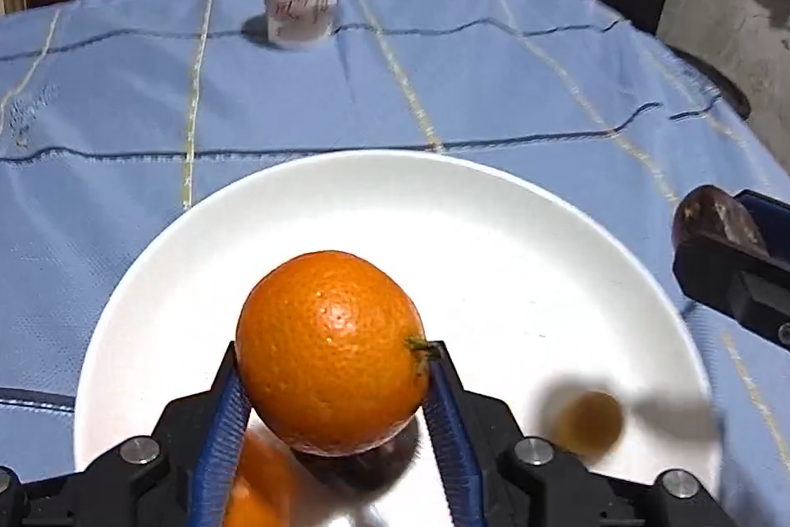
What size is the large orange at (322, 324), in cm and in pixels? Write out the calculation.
True size ≈ 4.3 cm
Edge pixels: (300, 256), (364, 450)
Apparent size = √((364 - 300)² + (450 - 256)²) = 204 px
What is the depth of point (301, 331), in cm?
9.5
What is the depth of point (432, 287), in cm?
23.4
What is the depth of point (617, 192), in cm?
30.2
